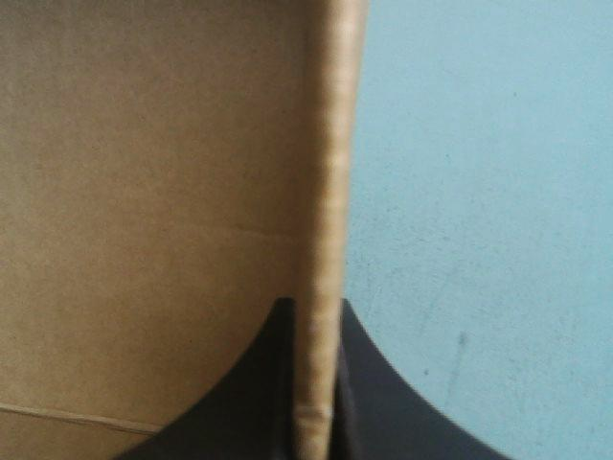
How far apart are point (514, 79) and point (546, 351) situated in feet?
0.755

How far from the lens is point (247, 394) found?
0.076 metres

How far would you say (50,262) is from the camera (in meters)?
0.166

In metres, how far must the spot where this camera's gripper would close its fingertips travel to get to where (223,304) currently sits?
0.053

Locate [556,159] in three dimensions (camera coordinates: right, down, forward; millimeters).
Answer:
(214, -41, 406)

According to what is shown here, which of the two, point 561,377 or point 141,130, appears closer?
point 141,130

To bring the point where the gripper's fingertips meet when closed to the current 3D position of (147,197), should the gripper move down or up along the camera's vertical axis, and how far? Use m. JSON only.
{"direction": "up", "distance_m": 0.036}

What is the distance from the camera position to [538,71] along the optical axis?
1.396 ft

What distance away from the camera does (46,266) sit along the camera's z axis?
0.547ft

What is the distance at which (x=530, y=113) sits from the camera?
415 millimetres

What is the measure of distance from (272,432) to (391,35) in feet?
1.327

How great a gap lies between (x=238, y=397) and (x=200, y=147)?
0.322 feet

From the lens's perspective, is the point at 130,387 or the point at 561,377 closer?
the point at 130,387

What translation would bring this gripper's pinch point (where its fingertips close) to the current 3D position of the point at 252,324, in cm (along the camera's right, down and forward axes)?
(-2.0, 0.9, 4.5)

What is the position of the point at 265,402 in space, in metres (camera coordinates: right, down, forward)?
(-0.006, 0.030, 0.075)

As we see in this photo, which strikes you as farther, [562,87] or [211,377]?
[562,87]

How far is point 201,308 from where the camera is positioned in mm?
167

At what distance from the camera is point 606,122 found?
0.420 metres

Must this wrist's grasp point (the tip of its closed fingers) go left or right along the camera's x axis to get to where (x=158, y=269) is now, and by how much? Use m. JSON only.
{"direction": "left", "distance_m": 0.052}

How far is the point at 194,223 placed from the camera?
161mm

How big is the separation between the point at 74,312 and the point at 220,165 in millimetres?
76

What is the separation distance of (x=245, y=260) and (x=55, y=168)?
7.1 cm

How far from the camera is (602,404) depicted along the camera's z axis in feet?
1.176

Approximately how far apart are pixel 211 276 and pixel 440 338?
0.248 metres

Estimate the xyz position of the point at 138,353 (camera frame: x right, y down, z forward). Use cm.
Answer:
(-6.0, 5.2, 17.2)
